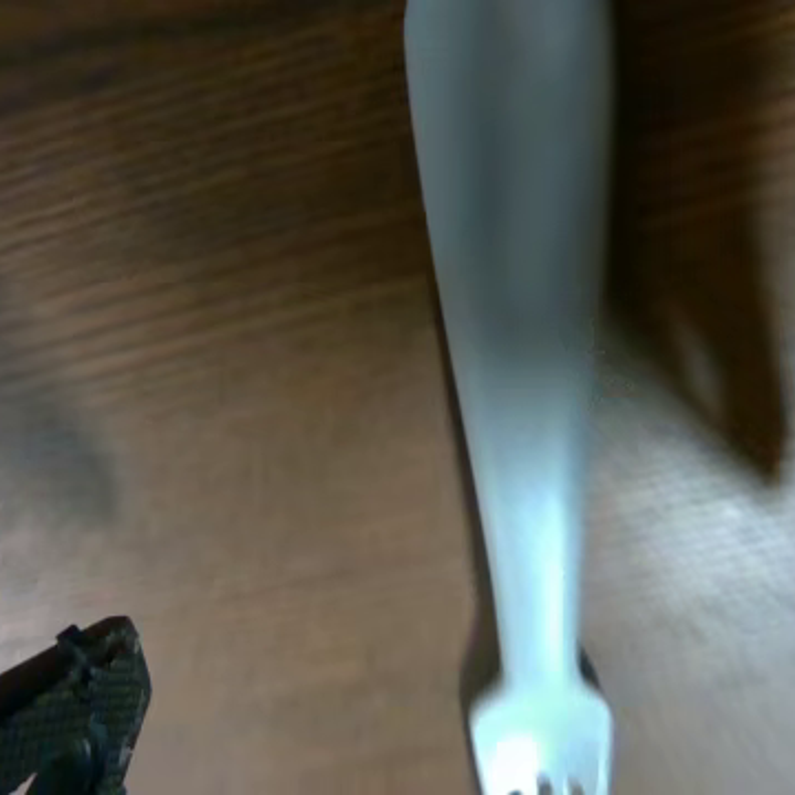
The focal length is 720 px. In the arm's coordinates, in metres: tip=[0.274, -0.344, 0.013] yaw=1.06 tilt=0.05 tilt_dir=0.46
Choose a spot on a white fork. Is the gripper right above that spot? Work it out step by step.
White fork: pixel (509, 56)
Where the gripper would land: (486, 592)
Offset right in the picture ~ 0.002 m
Offset up in the picture ~ 0.072 m
Picture right, in the arm's axes = (cos(yaw), sin(yaw)) = (cos(1.06), sin(1.06)) = (0.489, 0.872)
Picture up, in the arm's axes = (-sin(yaw), cos(yaw)) = (-0.872, 0.489)
Move = offset right * picture right + offset up * picture up = 0.002 * (0.489, 0.872) + 0.072 * (-0.872, 0.489) = (-0.062, 0.037) m
Goal = tip + move = (0.274, -0.344) + (-0.062, 0.037) = (0.212, -0.307) m
Distance to move = sqrt((-0.062)**2 + 0.037**2) = 0.072 m
Lined up (within 0.02 m)? 0.072 >= 0.02, so no
